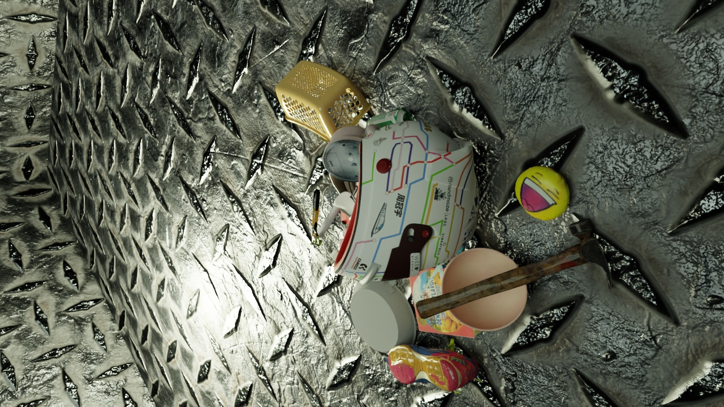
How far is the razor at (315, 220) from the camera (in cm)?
130.8
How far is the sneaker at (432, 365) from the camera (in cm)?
110.9
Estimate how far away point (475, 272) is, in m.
0.915
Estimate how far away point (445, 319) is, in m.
1.046
